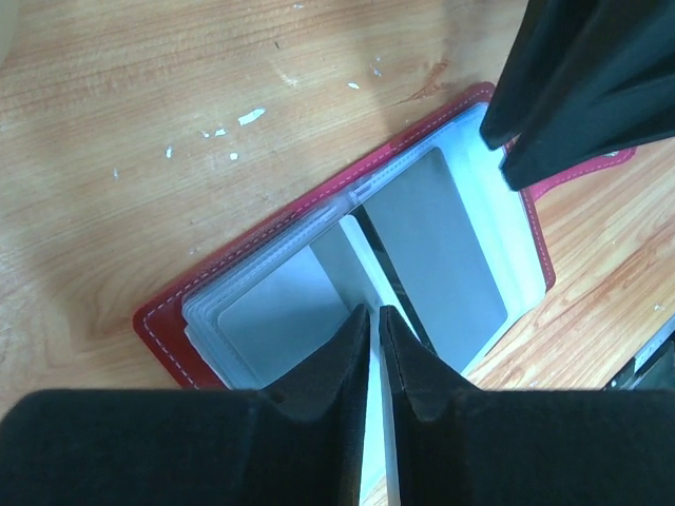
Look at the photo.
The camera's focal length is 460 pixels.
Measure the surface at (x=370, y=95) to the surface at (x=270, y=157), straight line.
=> roughly 4.3 cm
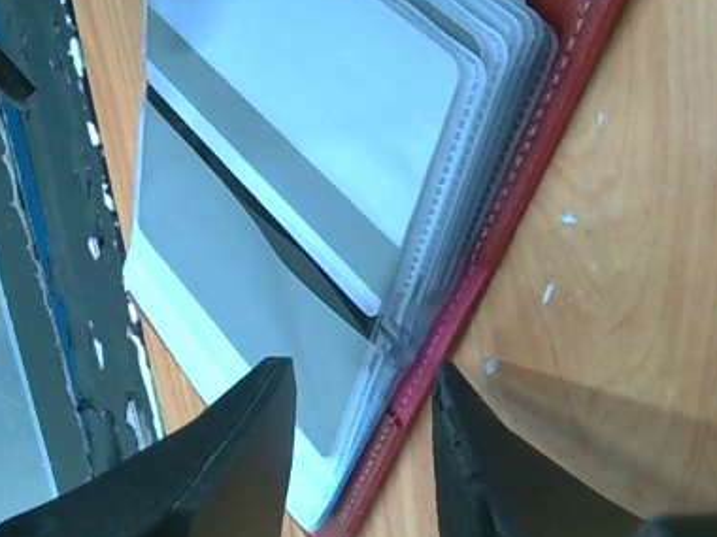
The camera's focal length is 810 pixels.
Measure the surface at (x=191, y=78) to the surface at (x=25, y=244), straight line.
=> roughly 17.5 cm
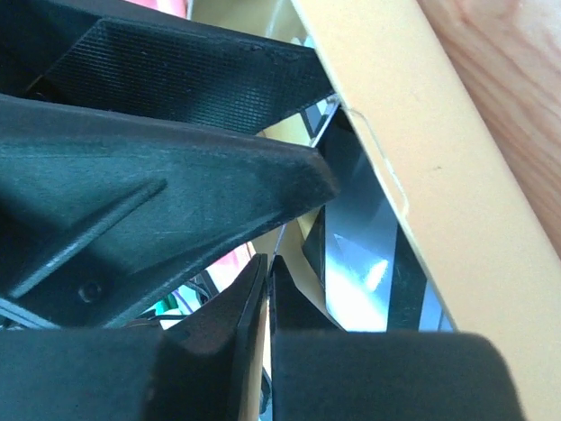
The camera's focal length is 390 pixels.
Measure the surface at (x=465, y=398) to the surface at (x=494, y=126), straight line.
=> roughly 9.2 cm
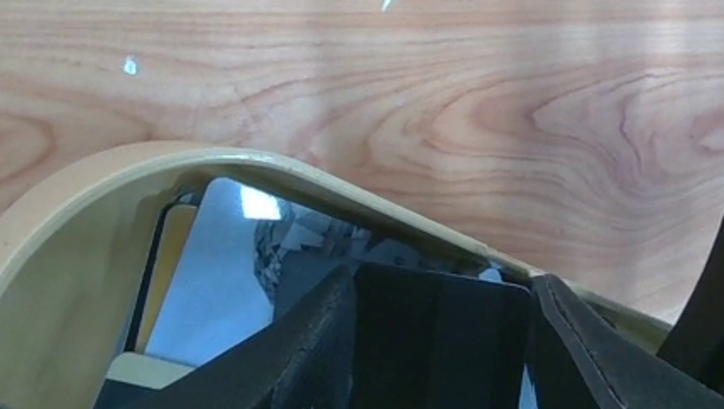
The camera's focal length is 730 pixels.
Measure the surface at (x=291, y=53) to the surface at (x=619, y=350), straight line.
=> roughly 10.5 cm
